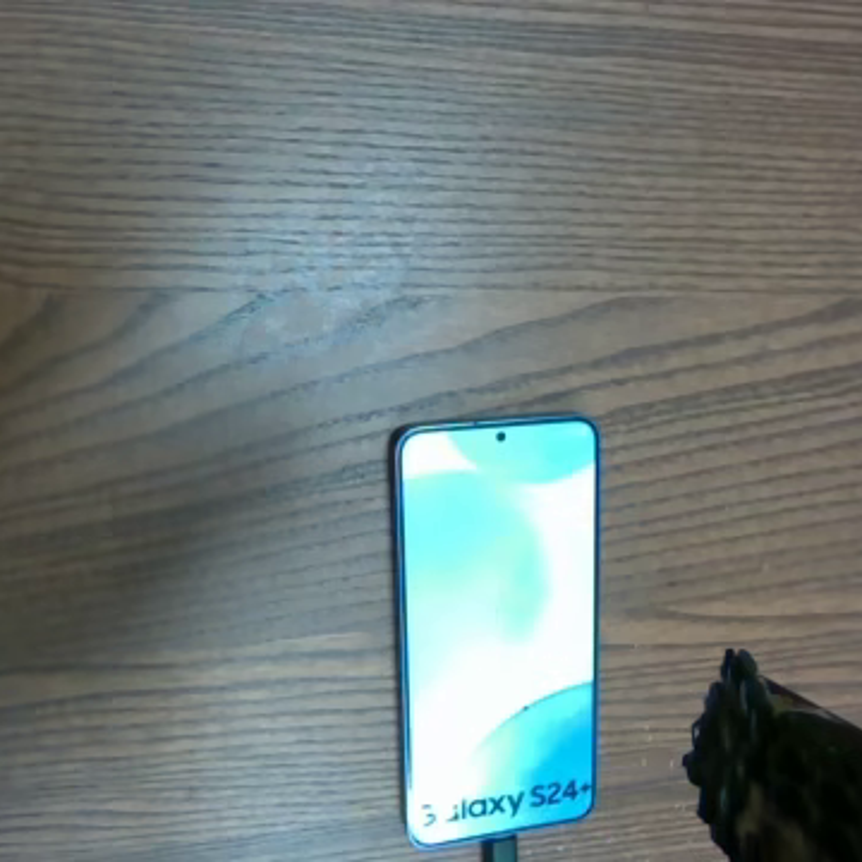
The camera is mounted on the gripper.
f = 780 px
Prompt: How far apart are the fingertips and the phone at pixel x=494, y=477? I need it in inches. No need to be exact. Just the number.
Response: 7

